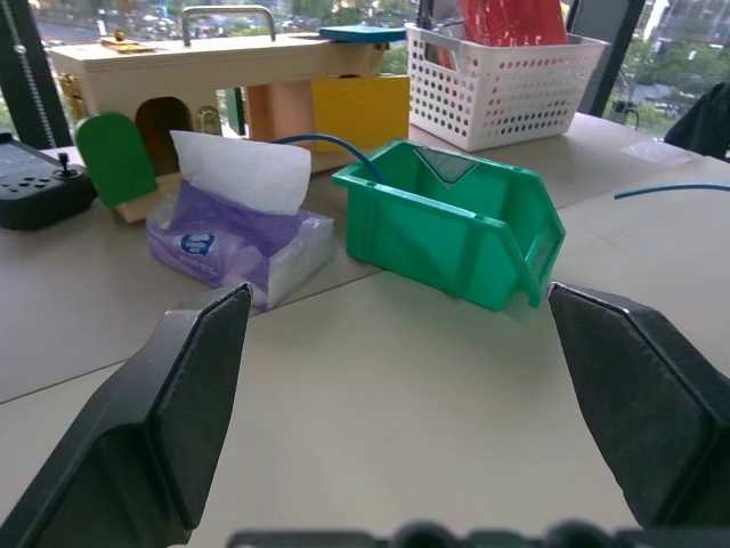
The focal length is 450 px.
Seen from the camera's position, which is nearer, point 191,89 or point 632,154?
point 191,89

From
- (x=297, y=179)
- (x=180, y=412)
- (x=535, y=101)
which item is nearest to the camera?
(x=180, y=412)

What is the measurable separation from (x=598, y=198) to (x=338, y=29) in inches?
13.95

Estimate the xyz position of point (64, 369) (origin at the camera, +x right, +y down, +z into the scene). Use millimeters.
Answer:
(-192, 59, 282)

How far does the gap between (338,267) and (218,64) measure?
20.9cm

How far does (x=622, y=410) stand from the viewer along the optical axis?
0.252 feet

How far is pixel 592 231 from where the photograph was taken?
18.30 inches

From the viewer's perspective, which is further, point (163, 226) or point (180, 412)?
point (163, 226)

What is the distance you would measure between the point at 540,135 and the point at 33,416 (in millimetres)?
688

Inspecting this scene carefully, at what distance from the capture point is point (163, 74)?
1.216 feet

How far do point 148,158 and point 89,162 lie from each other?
0.149 ft

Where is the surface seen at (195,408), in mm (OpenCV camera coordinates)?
(-27, 21, 70)

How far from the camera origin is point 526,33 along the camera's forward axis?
615 millimetres

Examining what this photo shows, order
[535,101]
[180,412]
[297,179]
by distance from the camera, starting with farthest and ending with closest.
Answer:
[535,101]
[297,179]
[180,412]

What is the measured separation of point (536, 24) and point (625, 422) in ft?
2.281

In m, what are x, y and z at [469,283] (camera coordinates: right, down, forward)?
(0.079, 0.006, 0.346)

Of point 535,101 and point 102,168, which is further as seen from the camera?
point 535,101

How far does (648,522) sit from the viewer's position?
70 mm

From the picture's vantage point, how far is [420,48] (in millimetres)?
630

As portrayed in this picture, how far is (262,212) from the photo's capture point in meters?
0.353

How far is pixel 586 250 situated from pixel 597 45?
38.8 centimetres

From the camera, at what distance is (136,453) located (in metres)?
0.060

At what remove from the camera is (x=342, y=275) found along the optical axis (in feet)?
1.239
